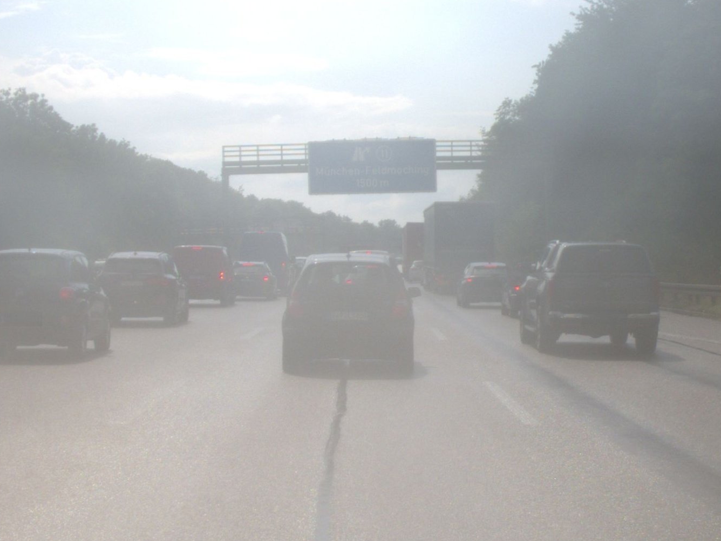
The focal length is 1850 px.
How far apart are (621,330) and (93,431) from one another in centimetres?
1424

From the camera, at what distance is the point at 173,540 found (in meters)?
9.81

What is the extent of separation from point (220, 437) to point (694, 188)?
62.6 meters

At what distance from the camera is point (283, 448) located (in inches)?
584

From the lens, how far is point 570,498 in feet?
37.7

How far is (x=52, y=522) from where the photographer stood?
1055 cm

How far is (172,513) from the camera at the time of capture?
439 inches

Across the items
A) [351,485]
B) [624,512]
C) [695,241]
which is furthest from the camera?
[695,241]

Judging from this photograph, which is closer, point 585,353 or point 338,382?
point 338,382

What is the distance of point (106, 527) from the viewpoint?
33.7 feet

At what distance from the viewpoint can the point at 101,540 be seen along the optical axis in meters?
9.81

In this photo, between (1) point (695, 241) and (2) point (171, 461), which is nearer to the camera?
(2) point (171, 461)

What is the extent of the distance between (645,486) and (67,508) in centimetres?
376

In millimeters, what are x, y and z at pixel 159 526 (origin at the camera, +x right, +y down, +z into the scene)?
(-1124, 1424, 10351)

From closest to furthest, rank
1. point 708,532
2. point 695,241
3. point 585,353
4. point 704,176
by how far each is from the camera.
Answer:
point 708,532 < point 585,353 < point 704,176 < point 695,241

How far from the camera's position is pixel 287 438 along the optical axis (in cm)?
1549

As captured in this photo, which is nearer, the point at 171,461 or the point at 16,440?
the point at 171,461

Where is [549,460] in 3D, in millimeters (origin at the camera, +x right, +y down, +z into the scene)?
(1419, 1417, 13862)

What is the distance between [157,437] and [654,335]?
1456 cm

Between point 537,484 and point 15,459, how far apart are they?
13.3 feet

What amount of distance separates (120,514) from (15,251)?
54.6ft

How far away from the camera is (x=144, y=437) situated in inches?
603

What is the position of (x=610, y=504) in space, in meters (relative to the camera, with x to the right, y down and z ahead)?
(1.54, 1.43, 11.35)
